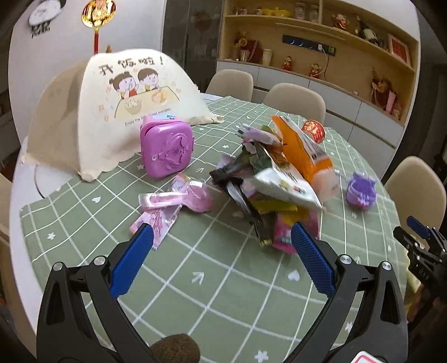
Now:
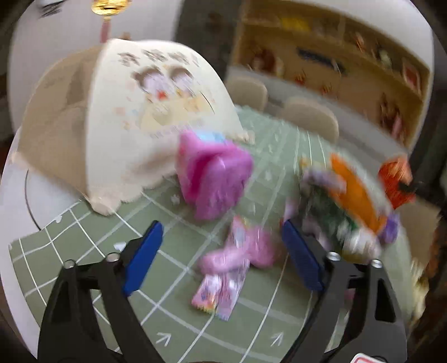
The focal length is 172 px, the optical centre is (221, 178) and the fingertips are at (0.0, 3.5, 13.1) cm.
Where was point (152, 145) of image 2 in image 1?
[125, 130]
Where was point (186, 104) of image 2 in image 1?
[153, 96]
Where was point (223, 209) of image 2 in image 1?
[170, 168]
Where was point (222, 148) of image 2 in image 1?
[165, 122]
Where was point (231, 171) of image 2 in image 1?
[167, 137]
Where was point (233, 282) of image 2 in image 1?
[165, 220]
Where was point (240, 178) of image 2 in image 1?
[178, 142]
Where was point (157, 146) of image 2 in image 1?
[129, 130]
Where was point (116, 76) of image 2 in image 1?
[97, 83]
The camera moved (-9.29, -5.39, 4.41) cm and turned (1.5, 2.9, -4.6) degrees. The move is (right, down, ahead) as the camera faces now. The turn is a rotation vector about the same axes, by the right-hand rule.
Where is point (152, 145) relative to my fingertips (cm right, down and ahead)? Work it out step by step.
Match in image 1: (125, 130)
Lens distortion: too large to triangulate
Depth by eye ~ 24.5 cm
Right of the camera ~ -10.7 cm
Down from the camera ~ -5.1 cm
From the fingertips = (right, down, depth) - fingertips = (-10.7, -5.1, 24.5) - (0.0, 3.5, 13.1) = (-10.7, -8.6, 11.4) cm
Would closing now pinch that exact spot? no
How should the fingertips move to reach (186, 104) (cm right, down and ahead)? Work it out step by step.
Match in image 1: (153, 96)
Lens distortion: too large to triangulate
Depth by eye ~ 28.9 cm
Right of the camera ~ -6.4 cm
Down from the camera ~ -13.4 cm
From the fingertips = (right, down, depth) - fingertips = (-6.4, -13.4, 28.9) - (0.0, 3.5, 13.1) = (-6.4, -16.9, 15.8) cm
Would closing now pinch that exact spot? no
